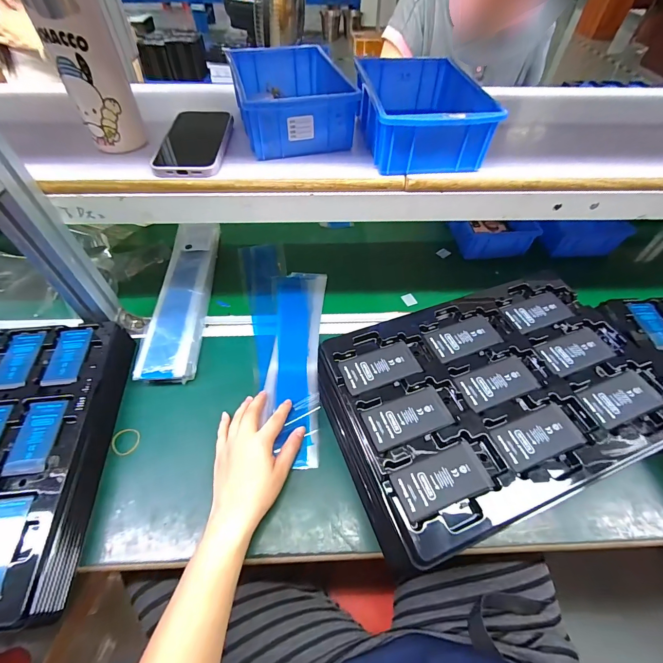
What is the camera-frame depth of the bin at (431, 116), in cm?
42.9
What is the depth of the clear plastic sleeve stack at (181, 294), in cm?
56.4
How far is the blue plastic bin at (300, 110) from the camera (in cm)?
45.1
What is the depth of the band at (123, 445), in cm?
44.3
